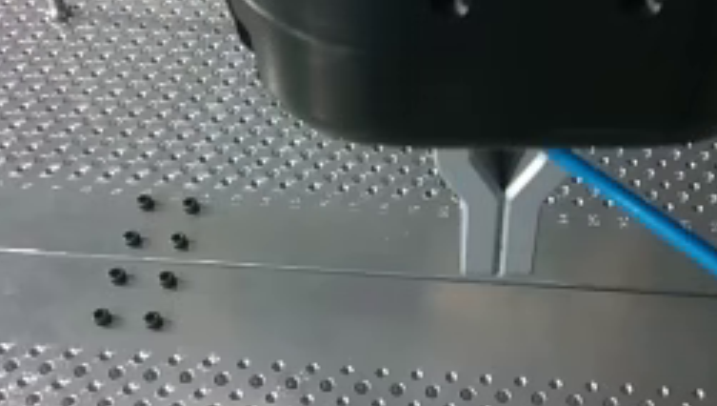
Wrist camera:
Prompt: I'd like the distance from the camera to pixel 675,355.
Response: It's roughly 49.4 cm from the lens.

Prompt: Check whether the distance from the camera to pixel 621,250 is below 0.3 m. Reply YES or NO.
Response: NO

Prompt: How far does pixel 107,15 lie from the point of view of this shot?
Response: Somewhere near 72.7 cm.

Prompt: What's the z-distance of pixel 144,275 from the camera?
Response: Estimated at 55.2 cm.

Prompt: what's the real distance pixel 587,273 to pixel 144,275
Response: They're about 27.6 cm apart.

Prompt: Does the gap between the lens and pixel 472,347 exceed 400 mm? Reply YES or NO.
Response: YES

